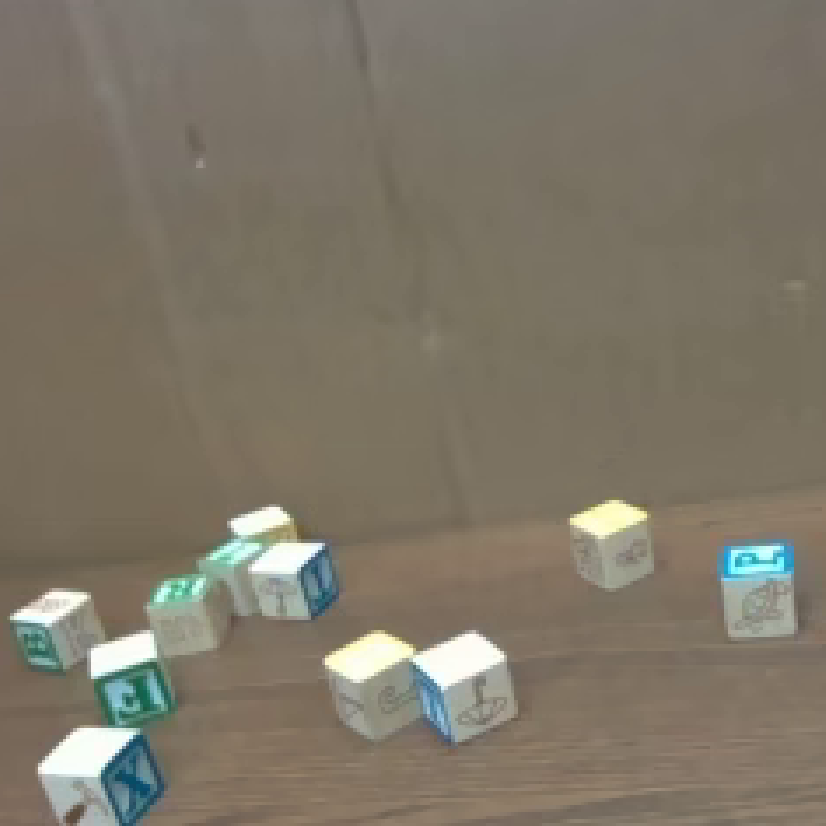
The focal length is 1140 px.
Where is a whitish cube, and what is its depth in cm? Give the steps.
Location: (467, 698)
Opposite edges: (420, 702), (510, 672)
Apparent size = sqrt((510 - 420)^2 + (702 - 672)^2) = 95 px
True size: about 3.8 cm
Distance from the camera = focal length * true size / apparent size = 1140 * 3.8 / 95 = 45.6 cm
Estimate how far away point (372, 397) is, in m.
0.636
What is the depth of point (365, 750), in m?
0.466
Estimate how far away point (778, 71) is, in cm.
52.8
